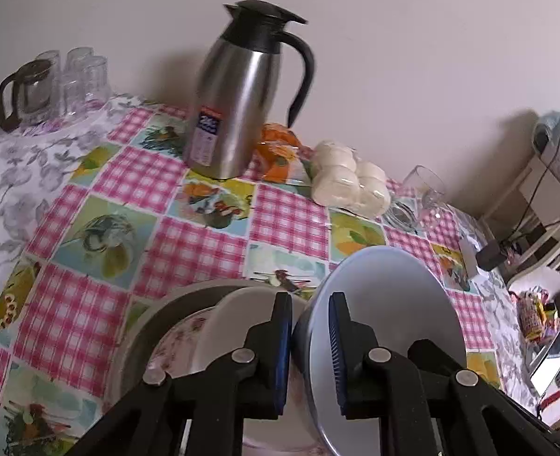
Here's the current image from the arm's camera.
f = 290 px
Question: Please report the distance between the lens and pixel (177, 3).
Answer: 41cm

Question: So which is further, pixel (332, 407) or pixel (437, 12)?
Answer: pixel (437, 12)

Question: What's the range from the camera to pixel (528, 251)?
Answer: 55cm

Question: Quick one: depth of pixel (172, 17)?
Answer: 43cm

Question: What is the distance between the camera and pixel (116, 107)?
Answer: 49cm

